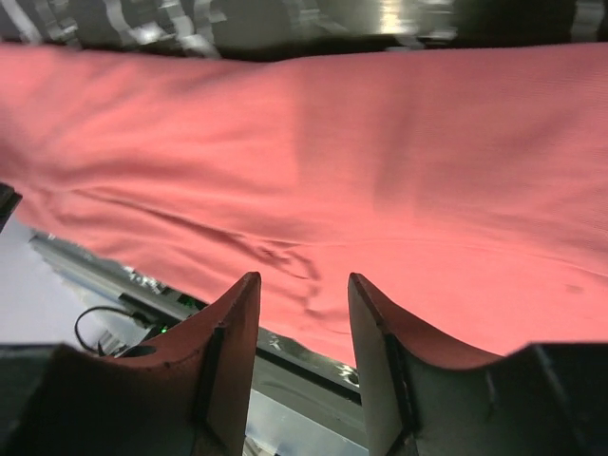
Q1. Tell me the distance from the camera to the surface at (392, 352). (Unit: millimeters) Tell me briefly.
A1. Somewhere near 75 mm.

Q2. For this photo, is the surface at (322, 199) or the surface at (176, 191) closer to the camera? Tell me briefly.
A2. Should be the surface at (322, 199).

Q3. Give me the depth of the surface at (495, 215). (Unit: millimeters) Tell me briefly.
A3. 149 mm.

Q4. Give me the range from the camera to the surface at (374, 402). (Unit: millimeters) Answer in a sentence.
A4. Its depth is about 94 mm.

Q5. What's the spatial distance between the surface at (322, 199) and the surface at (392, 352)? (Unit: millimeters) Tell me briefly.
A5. Best guess: 117 mm.

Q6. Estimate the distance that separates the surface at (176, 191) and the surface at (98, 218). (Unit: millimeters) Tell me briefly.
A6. Somewhere around 171 mm.

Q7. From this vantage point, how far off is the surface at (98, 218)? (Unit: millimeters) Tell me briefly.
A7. Roughly 353 mm.

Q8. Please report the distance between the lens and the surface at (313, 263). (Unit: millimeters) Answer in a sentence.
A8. I'd estimate 225 mm.

